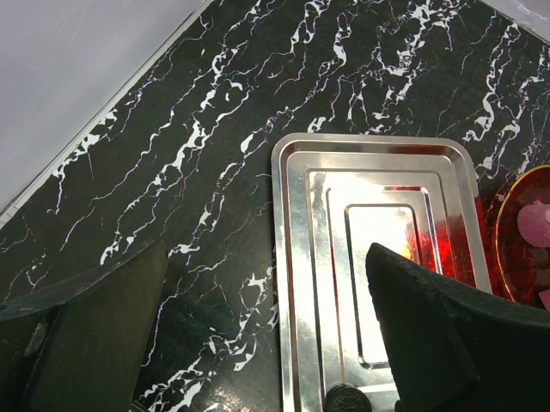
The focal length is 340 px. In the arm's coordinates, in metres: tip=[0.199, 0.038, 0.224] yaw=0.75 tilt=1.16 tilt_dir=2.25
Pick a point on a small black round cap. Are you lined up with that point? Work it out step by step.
Small black round cap: at (345, 398)
Where the gripper would land if lowered vertically: (234, 282)
Gap right in the picture ≈ 0.110 m
Gap up in the picture ≈ -0.111 m
Picture right, in the arm's axes = (cos(yaw), sin(yaw)) = (cos(0.75), sin(0.75)) = (0.732, 0.682)
Picture up, in the arm's axes = (-sin(yaw), cos(yaw)) = (-0.682, 0.732)
Move = gap right × picture right + gap up × picture up = 0.110 × (0.732, 0.682) + (-0.111) × (-0.682, 0.732) = (0.156, -0.006) m
New position = tip + move = (0.199, 0.038) + (0.156, -0.006) = (0.355, 0.032) m
Length of the move = √(0.156² + (-0.006)²) = 0.156 m
Lined up (within 0.02 m)? 0.156 ≥ 0.02, so no
